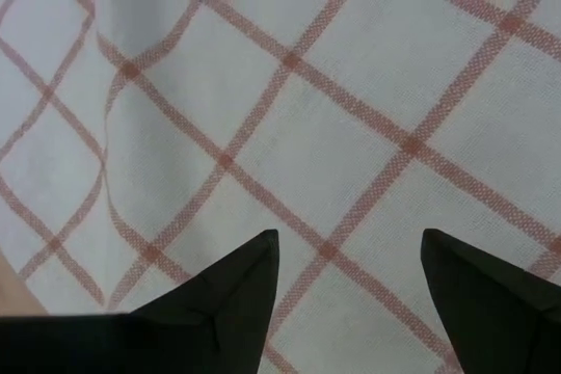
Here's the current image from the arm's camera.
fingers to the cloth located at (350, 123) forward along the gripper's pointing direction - 5 centimetres
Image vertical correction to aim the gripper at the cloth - up
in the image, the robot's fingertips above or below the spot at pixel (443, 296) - above
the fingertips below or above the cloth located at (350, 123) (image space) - below
